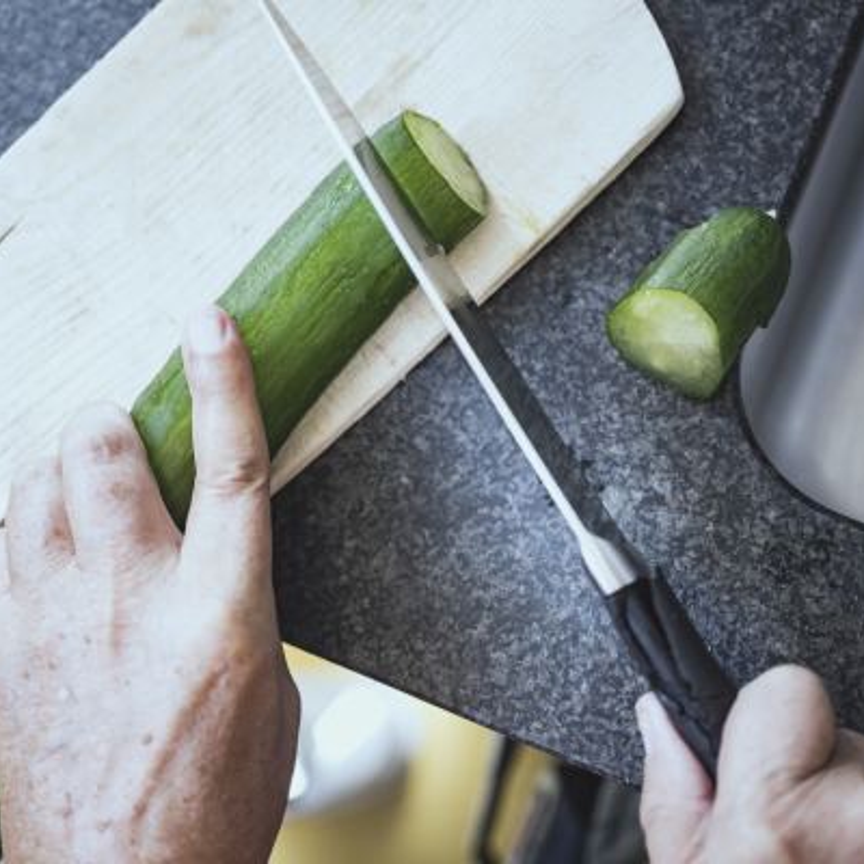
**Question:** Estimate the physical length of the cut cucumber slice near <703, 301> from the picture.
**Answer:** 6.2 centimeters.

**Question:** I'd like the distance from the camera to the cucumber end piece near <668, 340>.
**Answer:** 61.0 centimeters.

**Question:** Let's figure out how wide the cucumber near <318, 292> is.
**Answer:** 4.3 centimeters.

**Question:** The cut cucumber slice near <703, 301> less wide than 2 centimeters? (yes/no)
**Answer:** No.

